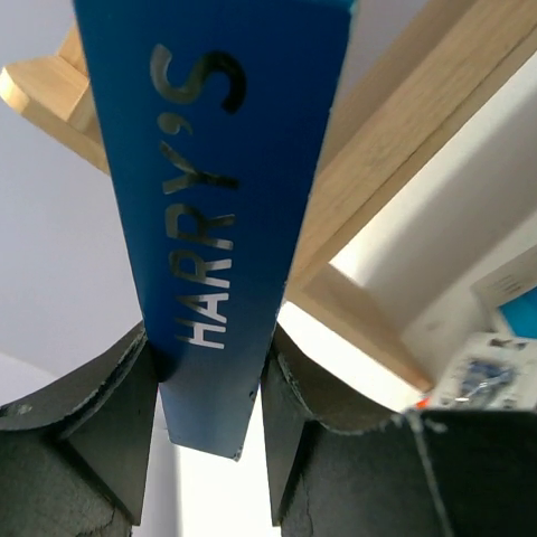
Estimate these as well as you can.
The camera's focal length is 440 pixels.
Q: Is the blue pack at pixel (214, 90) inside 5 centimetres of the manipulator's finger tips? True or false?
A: false
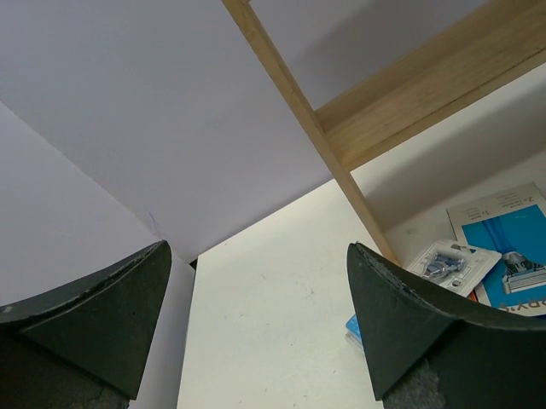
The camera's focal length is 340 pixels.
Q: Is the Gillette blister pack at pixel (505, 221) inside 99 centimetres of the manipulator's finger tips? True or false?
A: true
